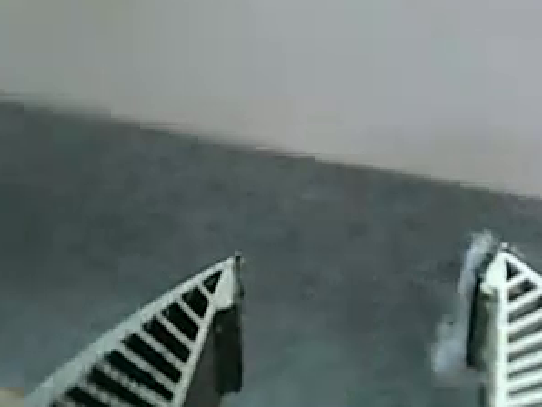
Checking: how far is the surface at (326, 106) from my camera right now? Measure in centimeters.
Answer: 45.5 cm
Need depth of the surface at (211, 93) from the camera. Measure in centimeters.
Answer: 46.7 cm
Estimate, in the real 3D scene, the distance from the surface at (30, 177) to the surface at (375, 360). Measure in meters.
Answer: 0.208 m
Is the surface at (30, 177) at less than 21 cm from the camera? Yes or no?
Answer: no
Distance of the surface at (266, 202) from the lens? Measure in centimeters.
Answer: 44.6 cm
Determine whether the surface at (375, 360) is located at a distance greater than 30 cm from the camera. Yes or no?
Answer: yes
